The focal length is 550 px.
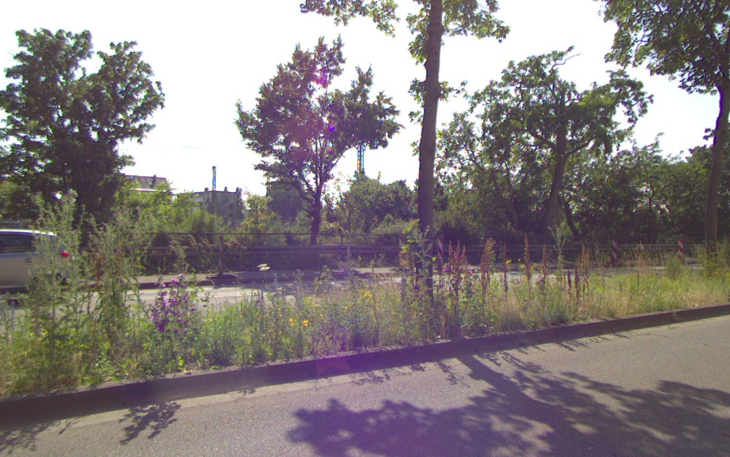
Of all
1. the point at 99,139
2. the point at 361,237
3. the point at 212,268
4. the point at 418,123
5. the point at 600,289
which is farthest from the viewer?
the point at 361,237

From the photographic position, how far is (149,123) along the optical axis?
2241cm

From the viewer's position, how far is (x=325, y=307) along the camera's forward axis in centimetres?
605

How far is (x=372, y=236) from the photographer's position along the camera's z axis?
2240 centimetres

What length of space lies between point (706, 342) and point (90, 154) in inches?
689

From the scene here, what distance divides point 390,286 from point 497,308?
143 centimetres

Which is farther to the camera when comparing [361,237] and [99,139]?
[361,237]

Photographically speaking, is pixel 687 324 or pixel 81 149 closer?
pixel 687 324

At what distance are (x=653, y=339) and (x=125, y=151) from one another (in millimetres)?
21356

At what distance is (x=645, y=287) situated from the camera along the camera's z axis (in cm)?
1003

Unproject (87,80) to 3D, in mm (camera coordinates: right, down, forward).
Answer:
(-9023, -4610, 17323)

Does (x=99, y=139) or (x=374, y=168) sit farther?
(x=374, y=168)

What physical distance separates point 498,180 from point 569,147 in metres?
4.11

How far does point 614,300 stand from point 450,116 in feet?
67.1

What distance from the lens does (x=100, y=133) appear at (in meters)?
19.5

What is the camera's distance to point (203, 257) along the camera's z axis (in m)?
17.6

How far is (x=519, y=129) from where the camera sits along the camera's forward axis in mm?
33805

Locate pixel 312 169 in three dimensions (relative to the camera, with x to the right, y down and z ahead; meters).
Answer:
(-2.08, -2.22, 21.47)

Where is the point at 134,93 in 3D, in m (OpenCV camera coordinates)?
(-9.25, -5.19, 21.46)

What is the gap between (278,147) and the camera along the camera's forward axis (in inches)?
840

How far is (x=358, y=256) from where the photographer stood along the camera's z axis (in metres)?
21.3

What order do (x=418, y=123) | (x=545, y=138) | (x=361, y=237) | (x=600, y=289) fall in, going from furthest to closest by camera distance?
(x=545, y=138) → (x=361, y=237) → (x=600, y=289) → (x=418, y=123)

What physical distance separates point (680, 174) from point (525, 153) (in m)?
16.8
